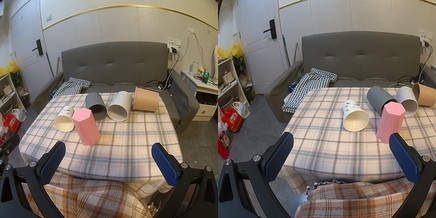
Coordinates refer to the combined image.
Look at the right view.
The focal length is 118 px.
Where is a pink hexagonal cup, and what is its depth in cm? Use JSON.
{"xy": [391, 122], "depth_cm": 24.8}
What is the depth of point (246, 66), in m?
1.400
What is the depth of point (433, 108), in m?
0.371
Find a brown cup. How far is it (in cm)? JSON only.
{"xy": [424, 95], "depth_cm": 34.8}
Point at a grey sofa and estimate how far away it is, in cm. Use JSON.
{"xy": [360, 60], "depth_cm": 101.3}
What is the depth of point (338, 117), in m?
0.384
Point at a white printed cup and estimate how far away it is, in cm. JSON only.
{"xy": [354, 116], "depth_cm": 32.2}
